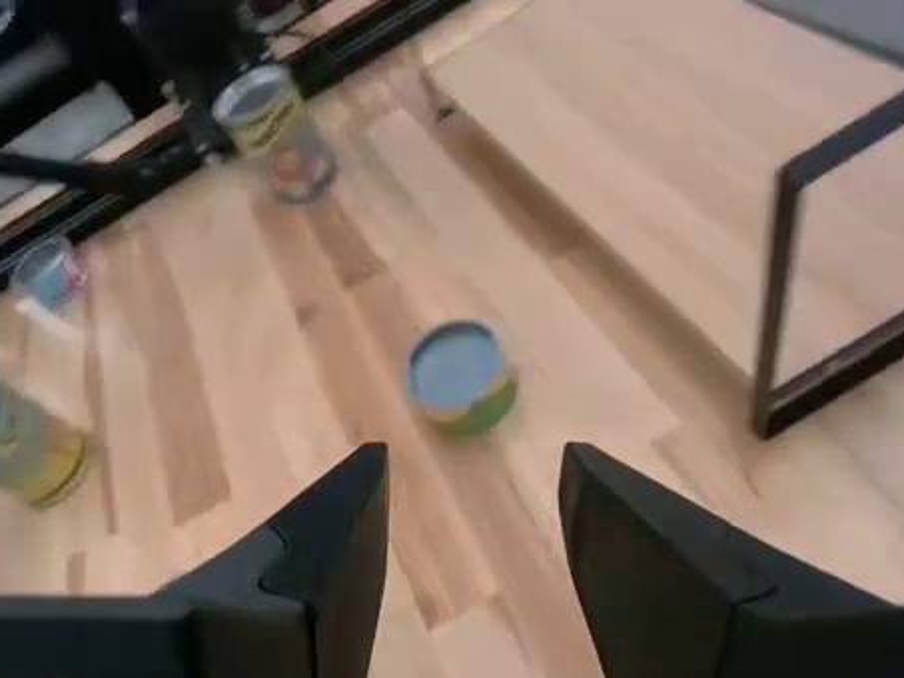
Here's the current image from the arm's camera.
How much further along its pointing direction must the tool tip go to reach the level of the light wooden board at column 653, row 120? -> 35.5 centimeters from the fingertips.
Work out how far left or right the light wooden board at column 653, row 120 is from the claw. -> Something like 14.4 centimeters right.
